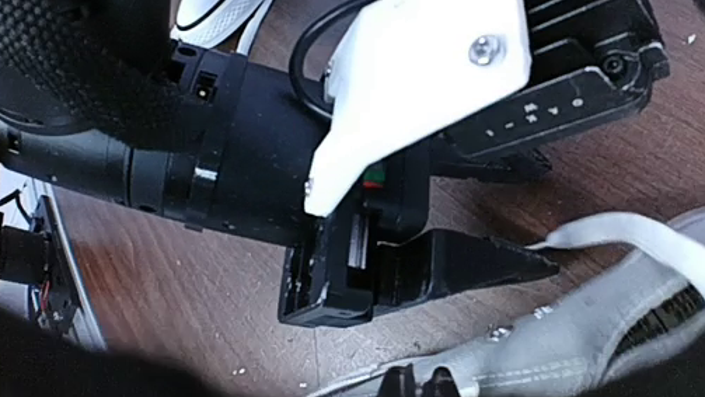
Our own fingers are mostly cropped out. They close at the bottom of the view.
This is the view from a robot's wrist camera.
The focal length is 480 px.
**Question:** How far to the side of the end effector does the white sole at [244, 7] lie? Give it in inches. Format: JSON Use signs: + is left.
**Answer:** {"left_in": 5.1}

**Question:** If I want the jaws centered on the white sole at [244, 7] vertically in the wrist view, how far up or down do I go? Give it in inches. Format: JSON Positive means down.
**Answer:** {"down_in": -1.5}

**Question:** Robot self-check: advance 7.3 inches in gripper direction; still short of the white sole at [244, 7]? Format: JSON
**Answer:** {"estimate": true}

